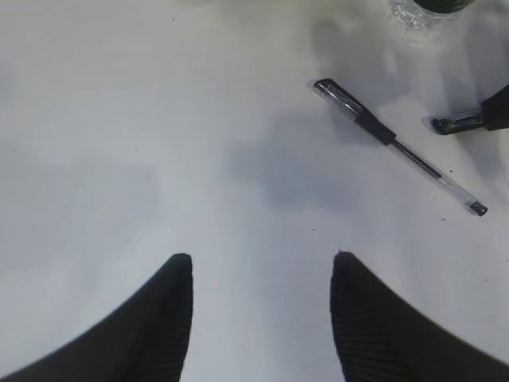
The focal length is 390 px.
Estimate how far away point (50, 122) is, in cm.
26.4
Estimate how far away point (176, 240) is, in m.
0.261
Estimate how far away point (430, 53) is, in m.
0.297
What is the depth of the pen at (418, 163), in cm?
27.8
